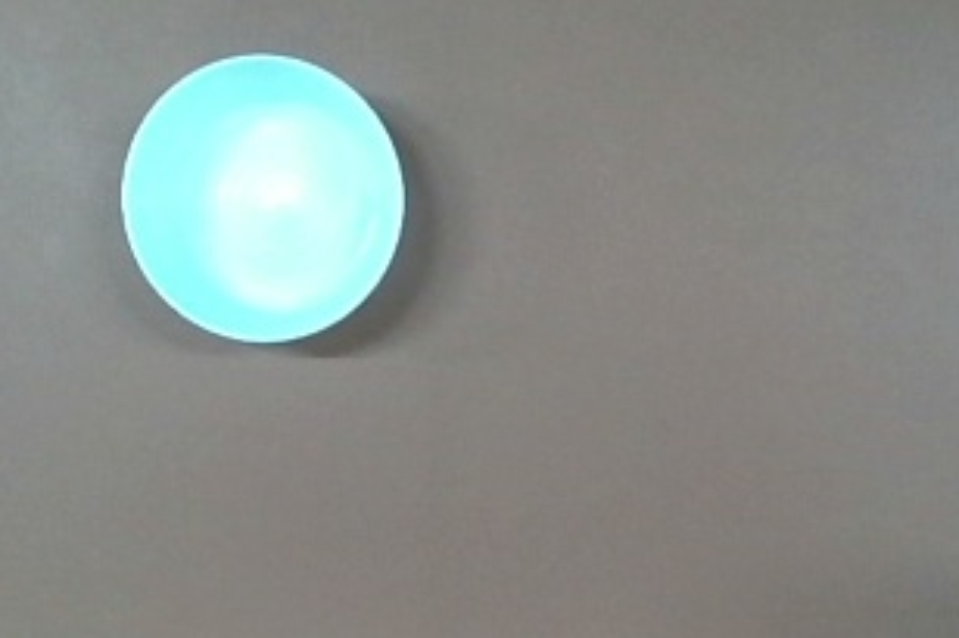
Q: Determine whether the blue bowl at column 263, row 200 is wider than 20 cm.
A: no
